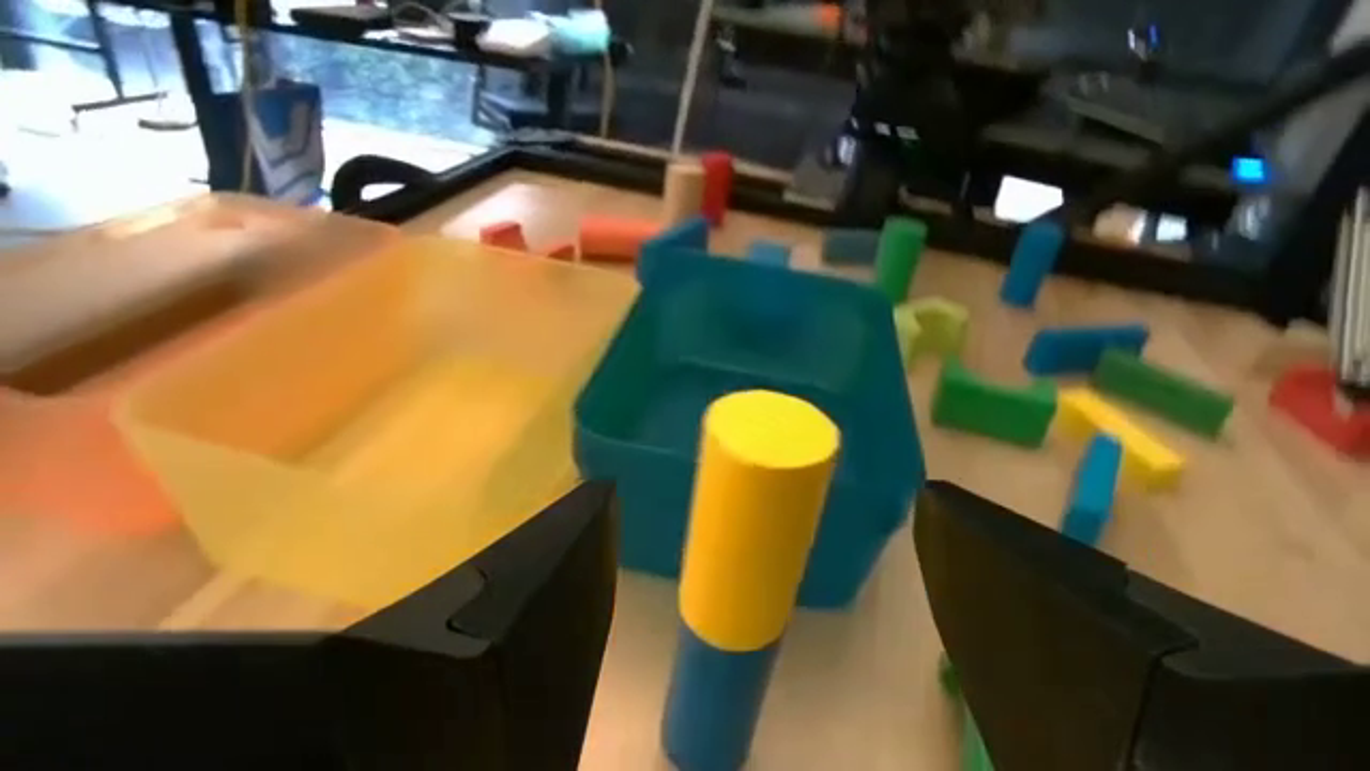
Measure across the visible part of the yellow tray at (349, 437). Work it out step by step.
Physical size: about 20.8 cm
Edges: (193, 533), (632, 284)
Size in pixels = sqrt((632 - 193)^2 + (533 - 284)^2) = 505 px
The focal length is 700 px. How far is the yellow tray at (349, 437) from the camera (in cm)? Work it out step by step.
Distance from the camera = focal length * physical size / size in pixels = 700 * 20.8 / 505 = 28.8 cm
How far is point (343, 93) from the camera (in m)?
3.186
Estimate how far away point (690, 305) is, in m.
0.397
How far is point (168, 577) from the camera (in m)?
0.244
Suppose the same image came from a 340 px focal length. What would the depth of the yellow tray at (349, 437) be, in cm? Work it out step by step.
Distance from the camera = focal length * physical size / size in pixels = 340 * 20.8 / 505 = 14.0 cm
